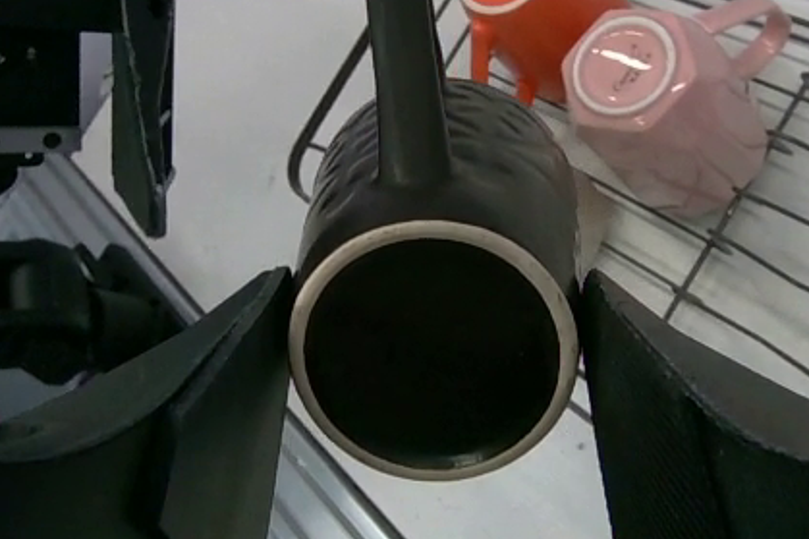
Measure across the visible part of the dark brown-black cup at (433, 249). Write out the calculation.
True size ≈ 8.3 cm
Opposite edges: (433, 22), (433, 478)
Apparent size = 478 − 22 = 456 px
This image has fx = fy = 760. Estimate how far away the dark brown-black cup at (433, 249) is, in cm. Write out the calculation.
Distance from the camera = focal length × true size ÷ apparent size = 760 × 8.3 ÷ 456 = 13.8 cm
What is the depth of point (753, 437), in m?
0.06
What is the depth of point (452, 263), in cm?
12.5
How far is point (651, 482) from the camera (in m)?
0.09
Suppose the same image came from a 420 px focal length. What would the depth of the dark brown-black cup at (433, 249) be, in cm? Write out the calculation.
Distance from the camera = focal length × true size ÷ apparent size = 420 × 8.3 ÷ 456 = 7.6 cm
